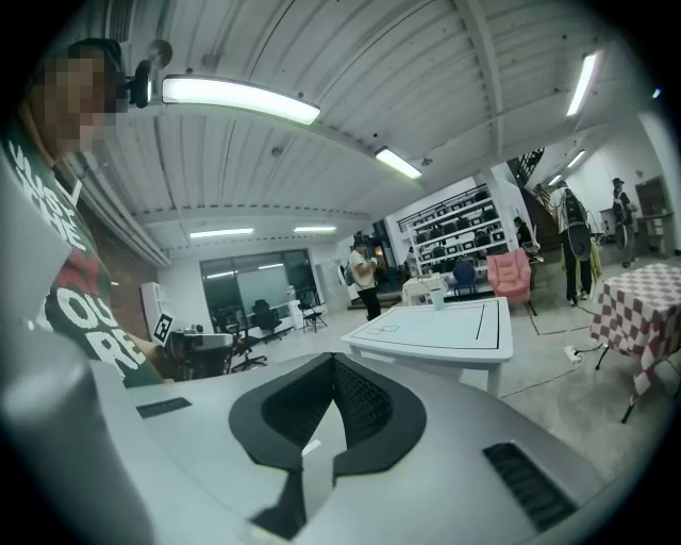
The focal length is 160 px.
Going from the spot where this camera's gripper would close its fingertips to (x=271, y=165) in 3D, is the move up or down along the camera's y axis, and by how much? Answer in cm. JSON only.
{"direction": "up", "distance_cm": 159.6}

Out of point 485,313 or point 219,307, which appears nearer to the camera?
point 485,313

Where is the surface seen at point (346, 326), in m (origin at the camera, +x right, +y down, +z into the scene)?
(0.209, 1.304, 3.863)

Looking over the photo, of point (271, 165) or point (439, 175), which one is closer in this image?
point (271, 165)

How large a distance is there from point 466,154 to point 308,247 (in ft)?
17.437

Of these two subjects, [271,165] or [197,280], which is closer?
[271,165]

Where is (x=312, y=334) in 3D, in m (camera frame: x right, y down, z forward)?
(-0.630, 1.515, 3.812)

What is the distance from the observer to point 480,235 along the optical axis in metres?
2.567

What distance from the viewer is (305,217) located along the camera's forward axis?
353.0 cm

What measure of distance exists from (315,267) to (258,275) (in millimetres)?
1991

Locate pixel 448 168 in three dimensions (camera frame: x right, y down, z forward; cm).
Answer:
(249.4, -236.3, 284.0)

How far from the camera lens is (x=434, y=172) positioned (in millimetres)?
2983

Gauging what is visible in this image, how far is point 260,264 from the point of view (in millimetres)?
4863

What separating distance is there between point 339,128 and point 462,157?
107.32 inches

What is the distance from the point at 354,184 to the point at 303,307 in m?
3.135

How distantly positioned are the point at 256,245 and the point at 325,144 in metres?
3.828

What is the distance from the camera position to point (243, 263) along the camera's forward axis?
4.539m

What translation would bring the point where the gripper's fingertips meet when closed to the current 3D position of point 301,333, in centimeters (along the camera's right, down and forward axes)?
(-95.2, 154.7, 397.1)

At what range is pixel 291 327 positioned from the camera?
15.607ft

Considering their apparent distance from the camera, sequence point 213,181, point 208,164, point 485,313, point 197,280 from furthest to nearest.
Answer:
point 197,280 → point 213,181 → point 208,164 → point 485,313

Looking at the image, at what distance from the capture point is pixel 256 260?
15.820 ft

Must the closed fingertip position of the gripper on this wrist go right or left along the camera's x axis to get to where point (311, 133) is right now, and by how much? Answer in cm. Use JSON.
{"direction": "left", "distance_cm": 26.9}

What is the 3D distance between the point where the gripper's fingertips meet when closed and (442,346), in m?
0.621

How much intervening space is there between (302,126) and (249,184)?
1407 millimetres

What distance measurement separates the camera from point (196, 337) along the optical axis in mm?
226

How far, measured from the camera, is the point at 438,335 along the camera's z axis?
60.5 centimetres

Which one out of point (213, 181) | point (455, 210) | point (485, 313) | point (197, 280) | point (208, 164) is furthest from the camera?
point (197, 280)
